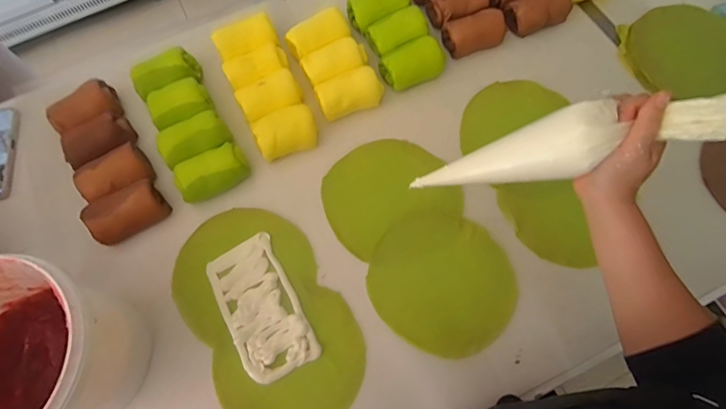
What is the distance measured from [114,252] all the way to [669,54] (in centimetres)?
97.5

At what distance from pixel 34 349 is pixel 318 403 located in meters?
0.368

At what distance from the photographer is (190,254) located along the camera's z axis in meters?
0.625

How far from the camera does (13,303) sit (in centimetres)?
54.3

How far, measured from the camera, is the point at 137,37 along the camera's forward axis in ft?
6.775

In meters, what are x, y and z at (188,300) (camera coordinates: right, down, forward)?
(-0.250, 0.138, 0.605)

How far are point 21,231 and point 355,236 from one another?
522 mm

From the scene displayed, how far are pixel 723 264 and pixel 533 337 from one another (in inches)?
13.75

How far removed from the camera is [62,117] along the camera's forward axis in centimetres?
68.2

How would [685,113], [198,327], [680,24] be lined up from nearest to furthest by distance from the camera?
[685,113] → [198,327] → [680,24]

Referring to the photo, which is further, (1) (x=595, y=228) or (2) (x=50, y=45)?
(2) (x=50, y=45)

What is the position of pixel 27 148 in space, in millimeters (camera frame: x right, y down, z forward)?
(-559, -93, 702)

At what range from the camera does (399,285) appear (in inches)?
23.95

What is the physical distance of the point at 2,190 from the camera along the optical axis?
0.685m

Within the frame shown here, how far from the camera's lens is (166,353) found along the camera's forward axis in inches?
24.28

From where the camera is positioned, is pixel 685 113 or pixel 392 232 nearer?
pixel 685 113

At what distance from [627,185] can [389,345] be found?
1.155 feet

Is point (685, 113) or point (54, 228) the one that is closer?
point (685, 113)

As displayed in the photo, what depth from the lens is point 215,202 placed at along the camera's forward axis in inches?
27.17

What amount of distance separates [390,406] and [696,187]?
0.561 metres

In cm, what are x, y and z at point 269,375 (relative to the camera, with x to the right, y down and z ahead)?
(-12.5, 22.8, 56.1)

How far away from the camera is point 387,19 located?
72.1 cm

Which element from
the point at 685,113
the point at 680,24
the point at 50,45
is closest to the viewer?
the point at 685,113
